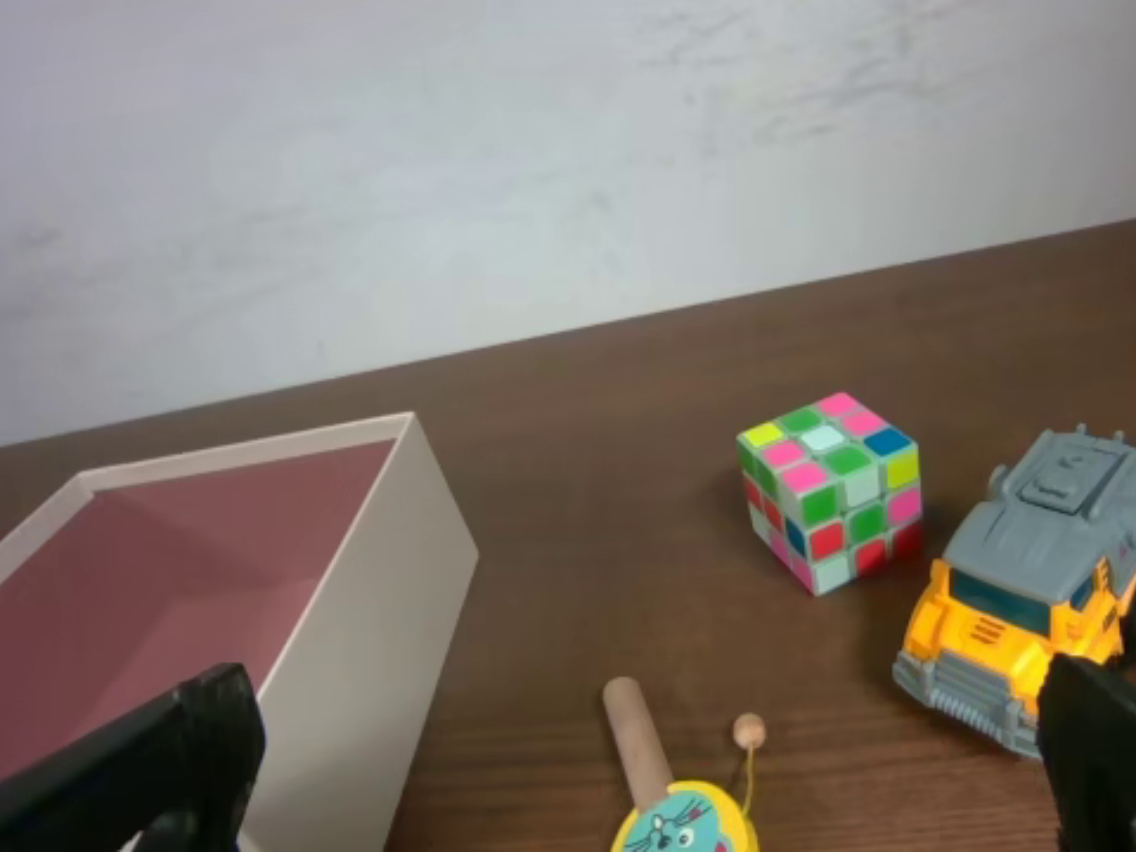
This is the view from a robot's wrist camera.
the multicoloured puzzle cube aperture needed:
80 mm.
farther target (the yellow toy truck, the multicoloured puzzle cube):
The multicoloured puzzle cube.
straight-line distance the multicoloured puzzle cube at (829, 460) to the yellow toy truck at (1044, 590):
104 mm.
